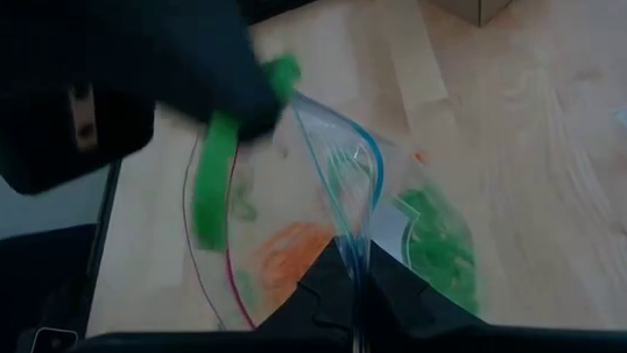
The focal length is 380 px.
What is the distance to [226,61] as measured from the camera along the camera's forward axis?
0.091 metres

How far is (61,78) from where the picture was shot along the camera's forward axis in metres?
0.102

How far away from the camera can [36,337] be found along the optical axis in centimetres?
35.2

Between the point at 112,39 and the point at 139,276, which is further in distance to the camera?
the point at 139,276

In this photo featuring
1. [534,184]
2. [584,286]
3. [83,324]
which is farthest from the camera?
[83,324]

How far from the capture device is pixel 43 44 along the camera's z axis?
0.318ft

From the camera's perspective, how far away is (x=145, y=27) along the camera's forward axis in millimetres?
84

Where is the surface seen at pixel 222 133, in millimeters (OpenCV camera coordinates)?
(-21, -10, 87)

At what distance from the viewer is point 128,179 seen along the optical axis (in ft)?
1.611

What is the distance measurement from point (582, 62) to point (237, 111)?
0.377 metres

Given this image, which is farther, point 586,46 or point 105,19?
point 586,46

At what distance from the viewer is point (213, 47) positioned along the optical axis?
0.091 meters

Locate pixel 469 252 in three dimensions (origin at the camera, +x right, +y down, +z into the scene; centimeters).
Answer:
(12.5, 6.1, 30.0)

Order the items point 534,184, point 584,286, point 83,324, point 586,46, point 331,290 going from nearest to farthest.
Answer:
1. point 331,290
2. point 584,286
3. point 534,184
4. point 586,46
5. point 83,324

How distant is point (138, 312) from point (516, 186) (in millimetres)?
384

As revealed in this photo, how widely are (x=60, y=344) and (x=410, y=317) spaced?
17.10 inches

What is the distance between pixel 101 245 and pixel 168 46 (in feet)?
1.460

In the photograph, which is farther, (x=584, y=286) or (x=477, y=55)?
(x=477, y=55)

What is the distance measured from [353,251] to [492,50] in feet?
1.208

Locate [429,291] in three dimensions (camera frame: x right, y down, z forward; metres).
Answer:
(0.022, 0.022, 0.070)

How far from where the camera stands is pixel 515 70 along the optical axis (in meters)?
0.364

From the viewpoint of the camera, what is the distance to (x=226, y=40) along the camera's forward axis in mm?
95

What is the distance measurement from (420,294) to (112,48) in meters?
0.087
